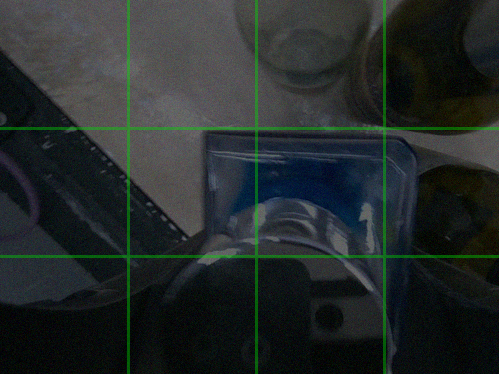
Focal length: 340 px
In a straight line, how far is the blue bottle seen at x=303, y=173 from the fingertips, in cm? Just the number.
5.1
